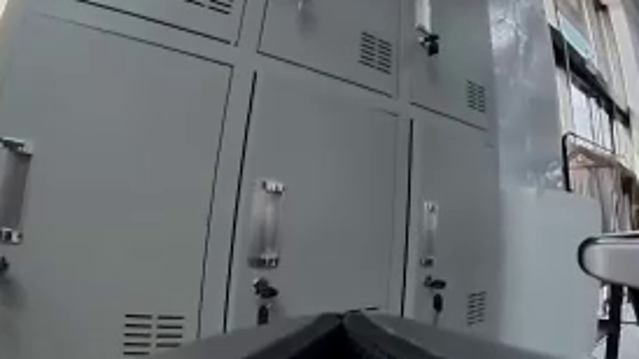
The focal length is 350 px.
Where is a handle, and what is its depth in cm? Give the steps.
Position in the image: (269, 189)
Edges: (262, 267), (268, 181)
Span in pixels = sqrt((268 - 262)**2 + (267 - 181)**2) = 86 px
Physical span ~ 10.9 cm
Distance from the camera = focal length * physical span / span in pixels = 350 * 10.9 / 86 = 44.4 cm
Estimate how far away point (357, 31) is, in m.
0.58
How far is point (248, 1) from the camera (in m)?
0.47
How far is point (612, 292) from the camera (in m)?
1.46
